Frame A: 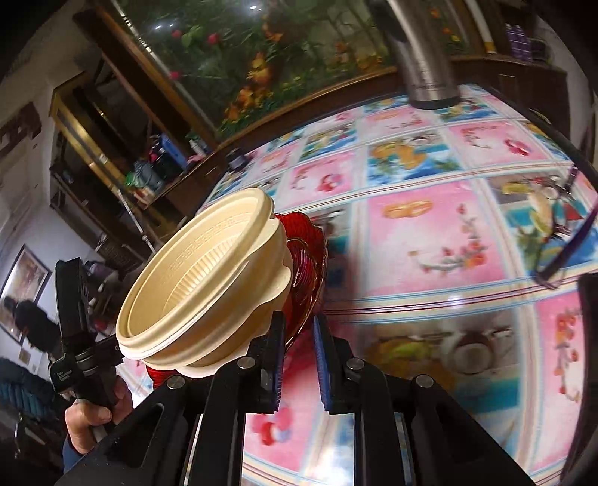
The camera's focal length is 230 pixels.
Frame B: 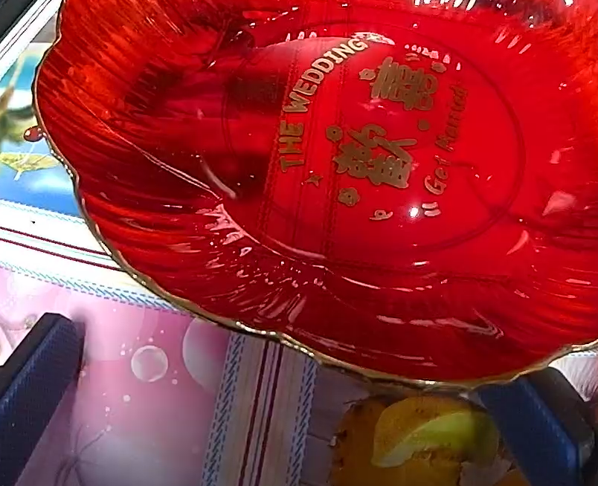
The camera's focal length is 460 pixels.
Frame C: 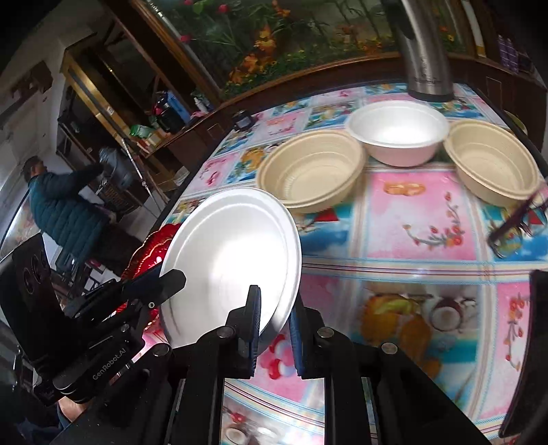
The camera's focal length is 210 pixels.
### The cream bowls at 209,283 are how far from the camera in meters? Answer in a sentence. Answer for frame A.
Along the camera's viewing axis, the cream bowls at 209,283 are 0.096 metres out.

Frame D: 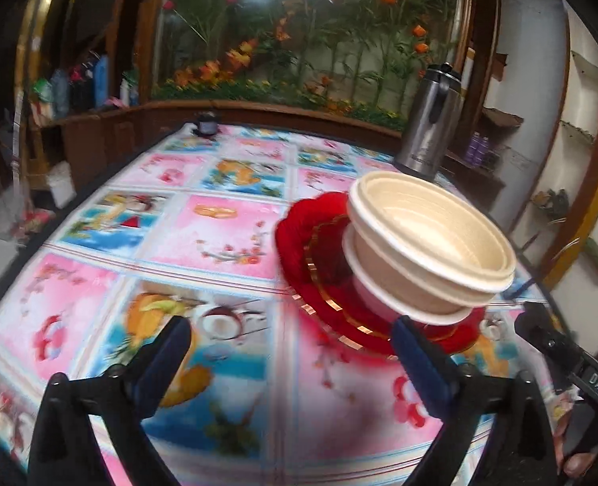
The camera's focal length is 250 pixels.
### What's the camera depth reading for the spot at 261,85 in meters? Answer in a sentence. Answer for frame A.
The range from the camera to the spot at 261,85 is 1.046 metres.

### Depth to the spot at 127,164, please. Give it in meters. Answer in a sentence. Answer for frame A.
The scene depth at the spot at 127,164 is 1.661 metres.

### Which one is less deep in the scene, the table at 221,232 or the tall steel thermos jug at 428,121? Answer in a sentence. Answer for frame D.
Looking at the table at 221,232 and the tall steel thermos jug at 428,121, the camera sits closer to the table.

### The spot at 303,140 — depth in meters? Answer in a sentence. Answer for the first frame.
By my estimate, the spot at 303,140 is 0.504 metres from the camera.

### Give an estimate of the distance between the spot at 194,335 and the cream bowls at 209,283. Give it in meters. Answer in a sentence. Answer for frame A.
Measured in 3D, the distance from the spot at 194,335 to the cream bowls at 209,283 is 0.029 metres.

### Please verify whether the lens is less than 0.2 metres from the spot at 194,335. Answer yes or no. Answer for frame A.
yes

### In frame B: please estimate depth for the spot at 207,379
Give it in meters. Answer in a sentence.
Along the camera's viewing axis, the spot at 207,379 is 0.111 metres out.

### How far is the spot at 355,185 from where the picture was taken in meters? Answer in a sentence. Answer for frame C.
The z-distance from the camera to the spot at 355,185 is 0.255 metres.

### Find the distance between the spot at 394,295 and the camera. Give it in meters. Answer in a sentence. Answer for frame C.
The spot at 394,295 appears at a camera distance of 0.159 metres.

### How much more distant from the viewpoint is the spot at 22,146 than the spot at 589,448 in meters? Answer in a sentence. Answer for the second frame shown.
The difference in camera distance, the spot at 22,146 minus the spot at 589,448, is 0.079 metres.

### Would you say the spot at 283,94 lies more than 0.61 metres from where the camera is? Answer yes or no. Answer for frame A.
yes

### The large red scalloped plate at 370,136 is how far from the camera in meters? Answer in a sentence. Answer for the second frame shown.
The large red scalloped plate at 370,136 sits 0.150 metres from the camera.

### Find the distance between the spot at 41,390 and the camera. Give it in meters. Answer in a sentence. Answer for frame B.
The z-distance from the camera to the spot at 41,390 is 0.088 metres.

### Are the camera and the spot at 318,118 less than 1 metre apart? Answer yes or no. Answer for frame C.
yes

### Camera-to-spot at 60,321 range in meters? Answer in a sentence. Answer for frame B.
The distance from the camera to the spot at 60,321 is 0.102 metres.

